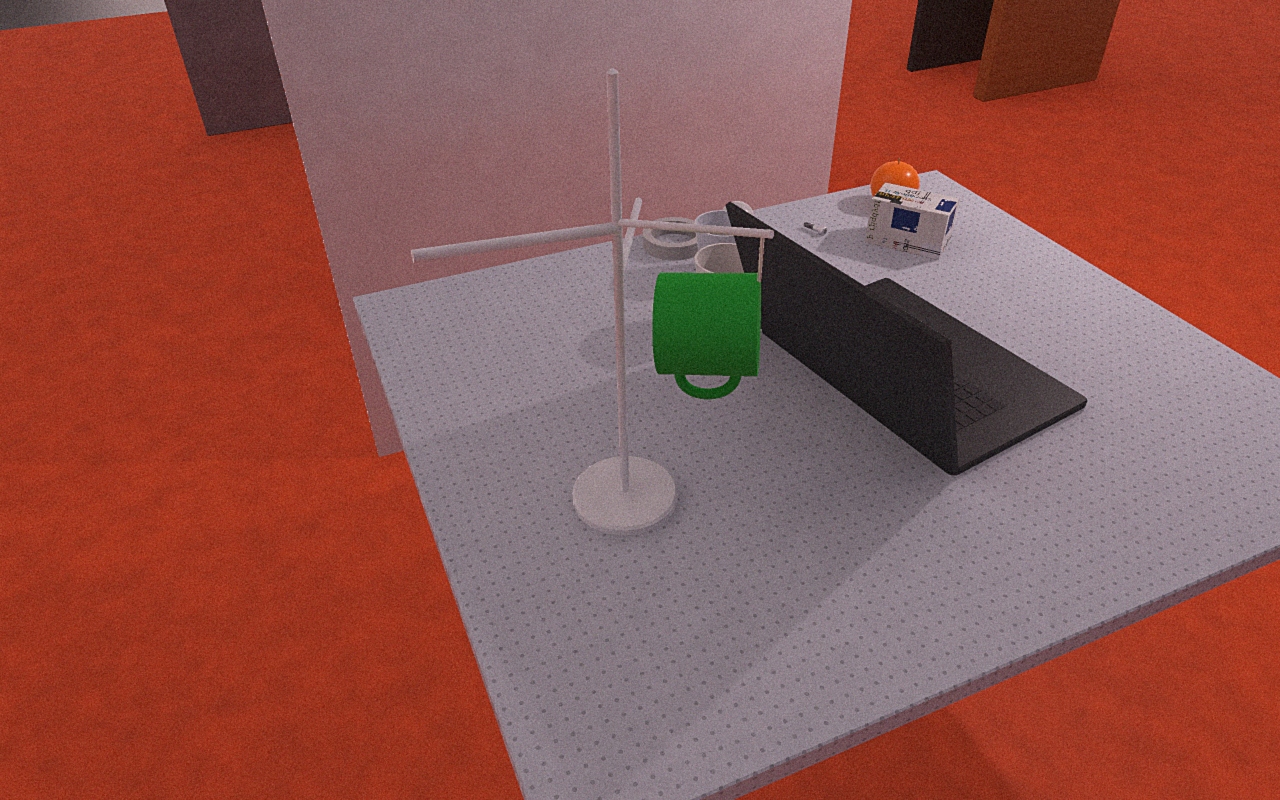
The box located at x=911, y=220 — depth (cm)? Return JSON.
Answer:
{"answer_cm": 141.9}
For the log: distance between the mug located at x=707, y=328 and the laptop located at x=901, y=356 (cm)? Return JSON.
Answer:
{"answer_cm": 32.6}
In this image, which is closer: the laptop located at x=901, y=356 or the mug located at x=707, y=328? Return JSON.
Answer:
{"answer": "mug"}
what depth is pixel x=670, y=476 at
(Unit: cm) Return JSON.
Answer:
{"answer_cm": 103.1}
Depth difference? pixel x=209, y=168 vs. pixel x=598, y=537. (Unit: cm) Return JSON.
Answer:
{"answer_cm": 222.2}
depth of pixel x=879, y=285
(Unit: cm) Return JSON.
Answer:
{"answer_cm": 135.3}
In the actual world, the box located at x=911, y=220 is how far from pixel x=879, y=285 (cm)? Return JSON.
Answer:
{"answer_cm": 14.5}
